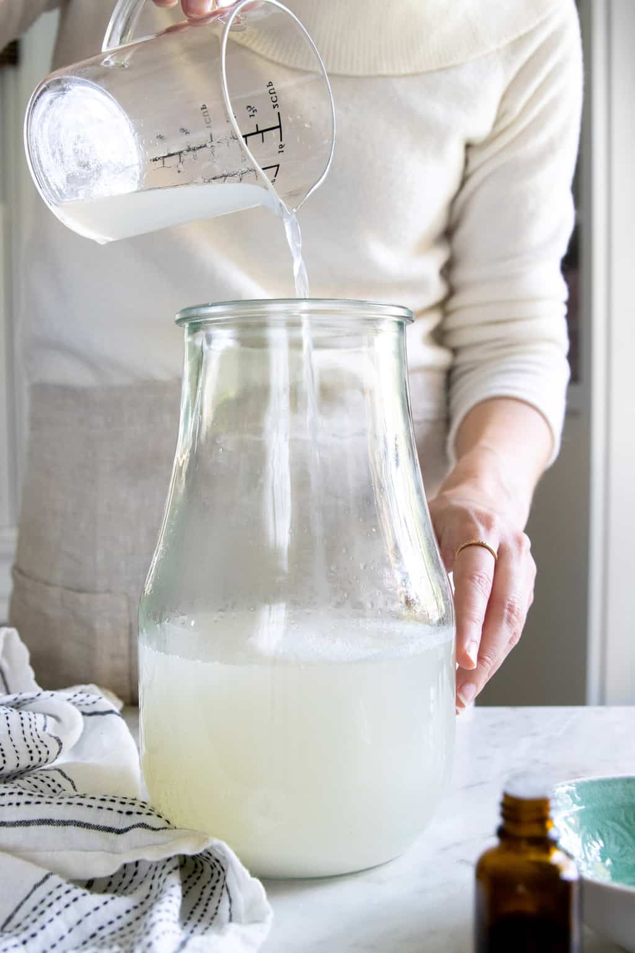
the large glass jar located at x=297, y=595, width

13.9 centimetres

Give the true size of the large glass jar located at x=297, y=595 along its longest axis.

26.1 centimetres

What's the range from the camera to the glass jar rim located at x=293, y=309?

71.8 centimetres

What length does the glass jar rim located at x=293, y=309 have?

10.6 centimetres

